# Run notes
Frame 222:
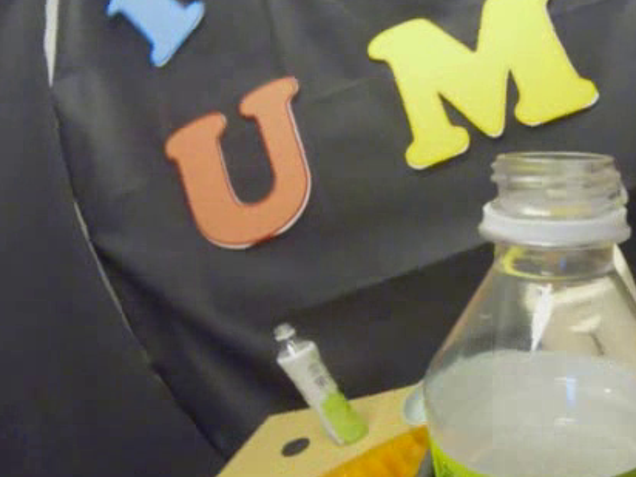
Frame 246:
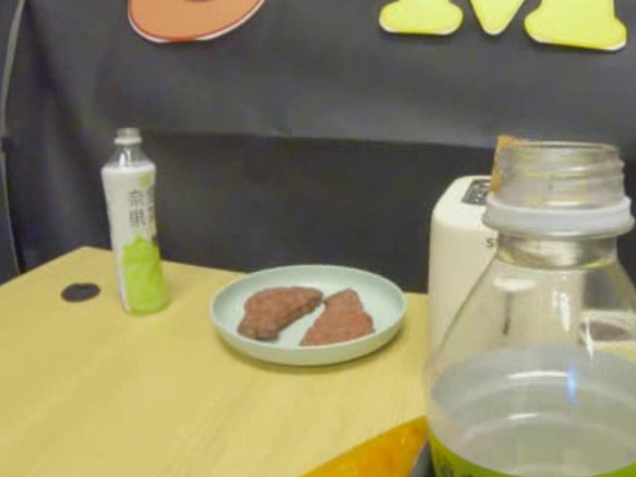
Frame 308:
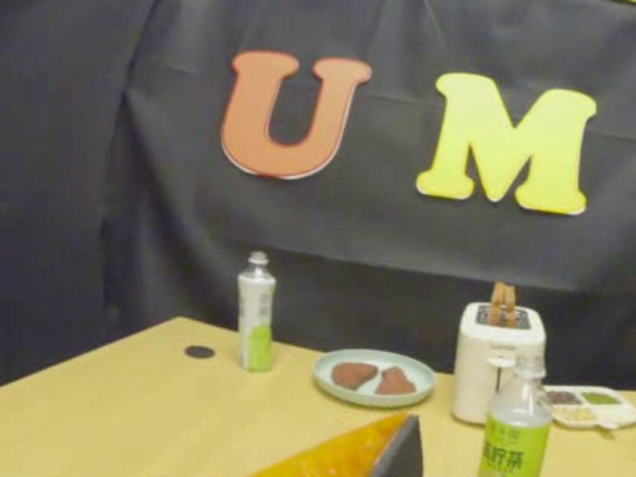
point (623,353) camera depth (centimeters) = 85.9
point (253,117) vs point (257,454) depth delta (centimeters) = 53.2
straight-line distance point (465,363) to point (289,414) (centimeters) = 26.8
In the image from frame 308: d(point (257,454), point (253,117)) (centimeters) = 78.1
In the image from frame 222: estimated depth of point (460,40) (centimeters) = 78.8
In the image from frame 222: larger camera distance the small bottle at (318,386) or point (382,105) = point (382,105)
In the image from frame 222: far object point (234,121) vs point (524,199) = point (234,121)
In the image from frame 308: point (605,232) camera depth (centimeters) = 87.0
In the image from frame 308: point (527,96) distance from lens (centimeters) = 94.3
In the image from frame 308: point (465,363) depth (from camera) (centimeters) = 65.8
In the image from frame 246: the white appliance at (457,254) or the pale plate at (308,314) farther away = pale plate
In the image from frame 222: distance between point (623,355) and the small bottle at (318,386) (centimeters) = 63.1
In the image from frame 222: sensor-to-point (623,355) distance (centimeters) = 7.9
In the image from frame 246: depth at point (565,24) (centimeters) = 55.3
